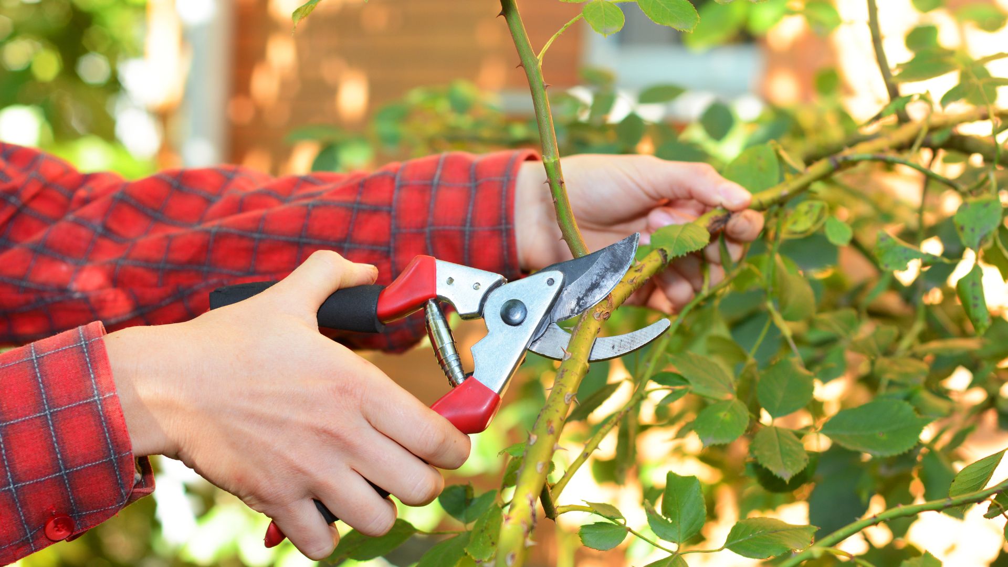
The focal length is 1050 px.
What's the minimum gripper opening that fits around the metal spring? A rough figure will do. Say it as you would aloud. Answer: One centimetre
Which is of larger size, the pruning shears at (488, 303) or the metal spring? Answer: The pruning shears
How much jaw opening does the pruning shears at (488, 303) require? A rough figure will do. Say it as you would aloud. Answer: Seven centimetres
